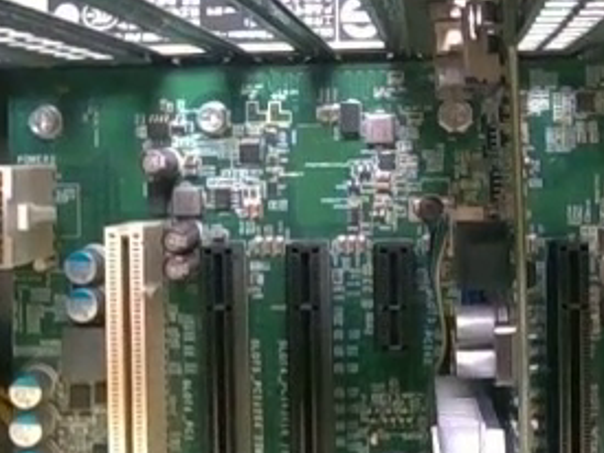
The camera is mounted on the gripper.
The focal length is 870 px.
What's the z-distance of point column 284, row 190 from the camera, in millimetres? Just the number.

212

Any idea how far point column 58, row 155 is from point column 222, row 434, in millimetres? Just the number.

79

please estimate depth for point column 372, row 311
Give it in millimetres. Just the number.

205

In three-dimensional space, how far apart are point column 589, row 174 and point column 77, row 403, in millimetres? Just the number.

137

How far is point column 77, row 403 from where the picture was taken, in millimetres? Just the number.

224

Say the depth of point column 58, row 155. Give it in millimetres. Just the number.

221

How far is point column 222, row 434 from me, looking through this camera, in millimetres? Just the number.

217

